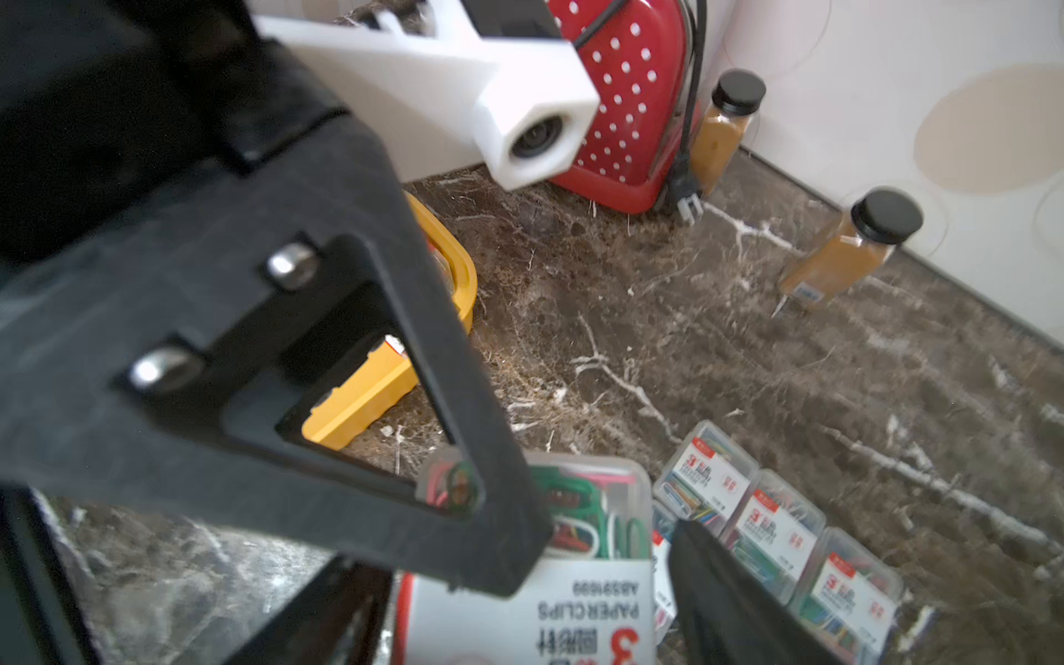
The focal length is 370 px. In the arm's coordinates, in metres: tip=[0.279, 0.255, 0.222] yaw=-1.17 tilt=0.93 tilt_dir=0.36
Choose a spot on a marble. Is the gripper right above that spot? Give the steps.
Marble: at (895, 395)
Going straight down, the gripper lands at: (532, 542)
Gap right in the image ≈ 0.334 m
Gap up in the image ≈ 0.105 m
Image right, in the arm's axes = (cos(yaw), sin(yaw)) = (cos(-1.17), sin(-1.17)) = (0.390, -0.921)
Image up, in the arm's axes = (-sin(yaw), cos(yaw)) = (0.921, 0.390)
Move = gap right × image right + gap up × image up = 0.334 × (0.390, -0.921) + 0.105 × (0.921, 0.390) = (0.227, -0.267) m
Target = tip + move = (0.279, 0.255) + (0.227, -0.267) = (0.506, -0.012) m
Length of the move = √(0.227² + (-0.267)²) = 0.350 m
Lined up (within 0.02 m)? 0.350 ≥ 0.02, so no
